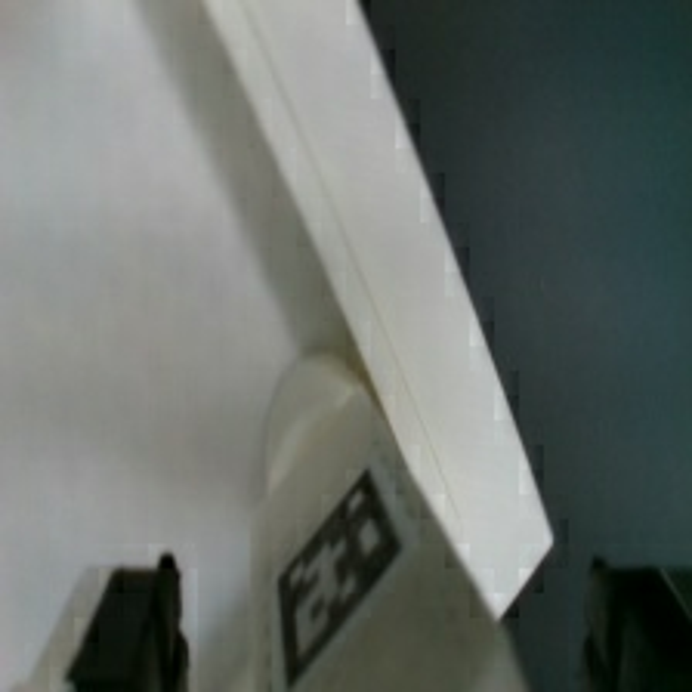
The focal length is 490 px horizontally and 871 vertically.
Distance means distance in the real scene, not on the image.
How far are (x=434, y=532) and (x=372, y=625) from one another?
13 millimetres

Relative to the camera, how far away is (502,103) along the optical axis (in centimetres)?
14.8

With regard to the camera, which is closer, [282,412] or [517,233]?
[282,412]

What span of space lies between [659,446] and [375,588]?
146mm

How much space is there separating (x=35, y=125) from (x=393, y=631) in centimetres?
11.4

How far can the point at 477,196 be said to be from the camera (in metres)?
0.15

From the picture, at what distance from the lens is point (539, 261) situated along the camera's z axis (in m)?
0.16

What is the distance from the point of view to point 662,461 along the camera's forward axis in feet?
0.57

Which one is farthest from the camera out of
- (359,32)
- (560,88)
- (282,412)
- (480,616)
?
(560,88)

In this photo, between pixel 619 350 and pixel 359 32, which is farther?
pixel 619 350

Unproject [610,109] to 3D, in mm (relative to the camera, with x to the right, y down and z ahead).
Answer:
(82, -41, 155)

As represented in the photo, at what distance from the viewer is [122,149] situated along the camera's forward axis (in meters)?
0.13

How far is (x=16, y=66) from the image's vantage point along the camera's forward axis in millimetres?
120

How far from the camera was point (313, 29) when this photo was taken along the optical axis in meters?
0.11

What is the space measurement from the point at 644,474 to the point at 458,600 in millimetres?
140

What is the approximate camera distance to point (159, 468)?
138 mm

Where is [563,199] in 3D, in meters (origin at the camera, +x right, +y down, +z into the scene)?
(0.067, -0.025, 0.155)

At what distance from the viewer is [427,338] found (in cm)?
12.0

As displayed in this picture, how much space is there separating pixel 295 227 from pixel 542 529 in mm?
83

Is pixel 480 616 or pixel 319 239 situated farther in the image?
pixel 319 239

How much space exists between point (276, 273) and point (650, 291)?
12.5 cm

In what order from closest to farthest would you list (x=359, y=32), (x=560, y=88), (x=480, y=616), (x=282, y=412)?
(x=480, y=616), (x=359, y=32), (x=282, y=412), (x=560, y=88)

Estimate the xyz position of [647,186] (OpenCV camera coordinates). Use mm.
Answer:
(97, -28, 160)
